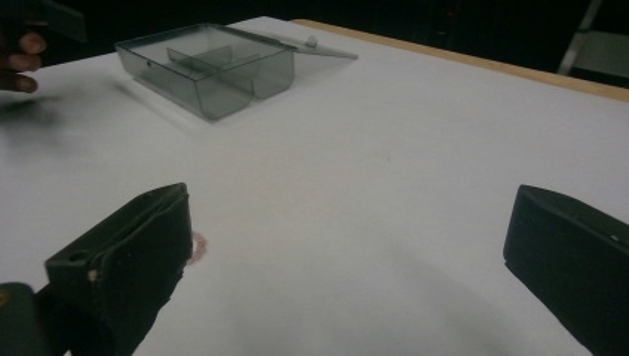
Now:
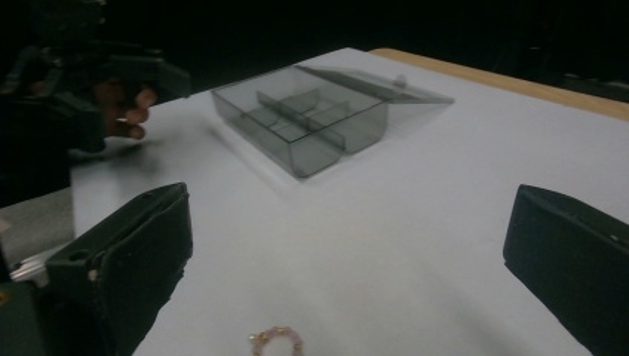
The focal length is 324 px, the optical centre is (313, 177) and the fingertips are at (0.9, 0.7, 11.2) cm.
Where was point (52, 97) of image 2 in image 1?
out of view
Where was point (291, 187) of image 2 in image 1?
[201, 129]
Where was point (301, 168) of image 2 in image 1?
[211, 110]
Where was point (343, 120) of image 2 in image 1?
[249, 63]
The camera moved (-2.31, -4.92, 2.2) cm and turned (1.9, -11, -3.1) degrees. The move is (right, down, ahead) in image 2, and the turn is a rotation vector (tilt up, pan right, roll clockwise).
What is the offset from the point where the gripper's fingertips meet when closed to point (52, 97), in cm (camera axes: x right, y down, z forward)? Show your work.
Match in image 1: out of view, so can't triangulate
Depth ≈ 23.9 cm
Right of the camera ≈ -19.5 cm
Down from the camera ≈ -6.0 cm
From the fingertips = (right, down, depth) − fingertips = (-19.5, -6.0, 23.9) − (0.9, 0.7, 11.2) = (-20.4, -6.7, 12.7) cm
Between the fingers? no
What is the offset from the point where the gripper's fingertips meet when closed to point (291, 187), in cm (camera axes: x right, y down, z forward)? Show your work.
Match in image 1: (201, 129)
Lens distortion: small
Corrected for the turn = (201, 129) rotated by (-1.9, 11, 3.1) degrees = (270, 138)
Parallax in y = 138 − 187 = -49 px
Pixels from centre = 138 − 177 = -39 px
Depth = (focal length × move down − pixels from centre × move ahead) ÷ parallax = (324 × (-4.92) − (-39) × 2.2) ÷ (-49) = (-1594.08 − (-85.8)) ÷ (-49) = -1508.28 ÷ (-49) = 30.8 cm
Right of the camera = (x − centre x) × depth ÷ focal length = (291 − 313) × 30.8 ÷ 324 = -2.1 cm
Down from the camera = (y − centre y) × depth ÷ focal length = (187 − 177) × 30.8 ÷ 324 = 1.0 cm
From the fingertips = (right, down, depth) − fingertips = (-2.1, 1.0, 30.8) − (0.9, 0.7, 11.2) = (-3.0, 0.3, 19.6) cm
Between the fingers? no
